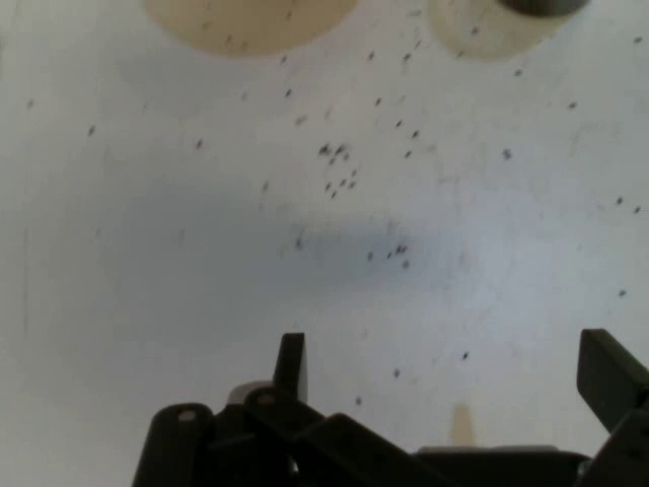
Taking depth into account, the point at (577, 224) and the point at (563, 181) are 24 mm apart.
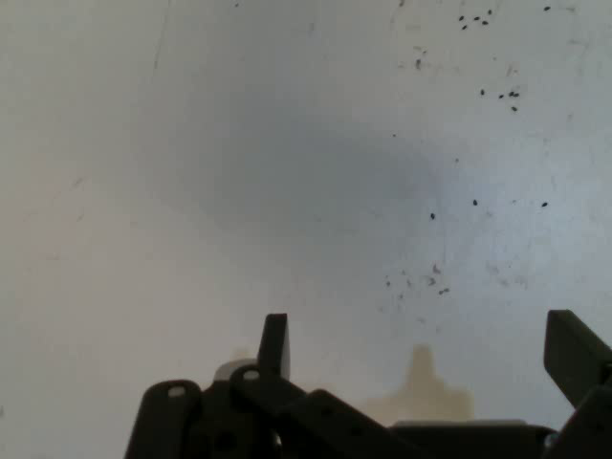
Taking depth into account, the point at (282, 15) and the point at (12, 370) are 252 mm apart.
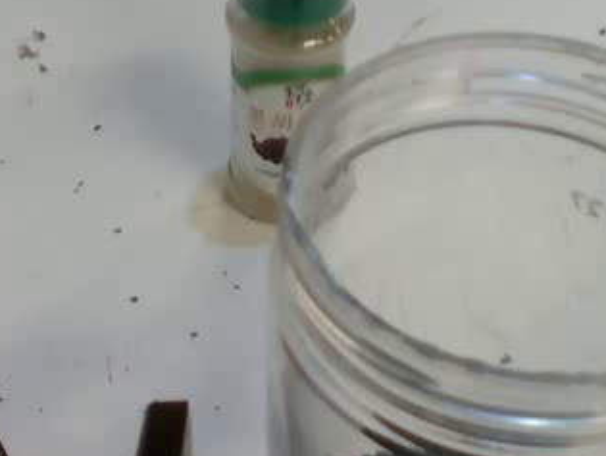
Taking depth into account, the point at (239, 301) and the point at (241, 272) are 12 mm apart.
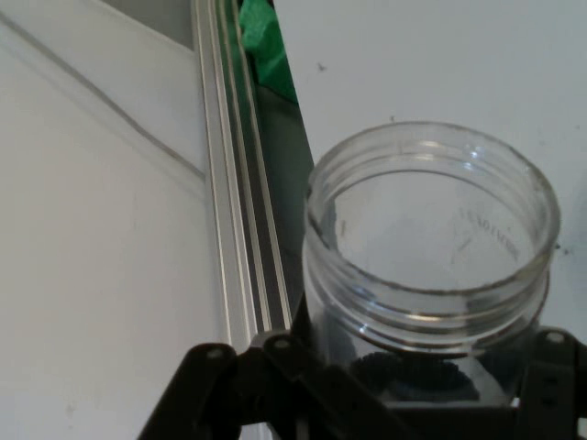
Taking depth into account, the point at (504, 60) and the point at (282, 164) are 520 mm apart.
